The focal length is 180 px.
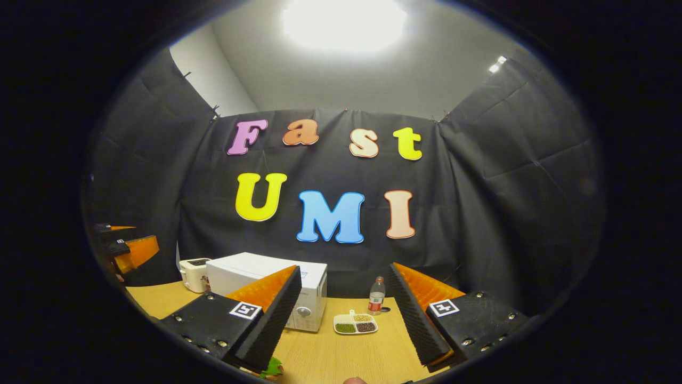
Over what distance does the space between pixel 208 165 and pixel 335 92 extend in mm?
1874

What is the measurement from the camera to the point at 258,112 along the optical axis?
1027 mm

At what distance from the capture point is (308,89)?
1.863 m

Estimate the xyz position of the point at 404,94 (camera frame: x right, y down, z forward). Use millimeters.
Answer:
(812, -1508, 1777)

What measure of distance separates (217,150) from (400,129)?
1.294m

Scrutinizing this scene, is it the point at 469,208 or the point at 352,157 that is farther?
the point at 352,157

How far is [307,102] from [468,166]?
2.255 meters

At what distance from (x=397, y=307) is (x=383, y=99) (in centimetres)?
248.2

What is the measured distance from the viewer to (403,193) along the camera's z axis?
910 mm

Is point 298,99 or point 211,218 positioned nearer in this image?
point 211,218

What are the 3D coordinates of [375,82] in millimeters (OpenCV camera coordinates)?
(410, -1598, 1672)

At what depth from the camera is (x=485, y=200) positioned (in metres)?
0.619

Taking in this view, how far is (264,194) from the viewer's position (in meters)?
0.870

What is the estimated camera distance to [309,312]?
1.264 feet

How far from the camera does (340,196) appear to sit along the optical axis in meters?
0.894

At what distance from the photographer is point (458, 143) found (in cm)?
80.7

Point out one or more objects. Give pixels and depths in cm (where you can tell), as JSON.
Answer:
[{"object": "wooden table", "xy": [330, 357]}, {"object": "toaster", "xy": [192, 273]}, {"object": "bottle", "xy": [376, 296], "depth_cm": 54.9}]

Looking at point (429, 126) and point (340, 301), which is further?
point (429, 126)
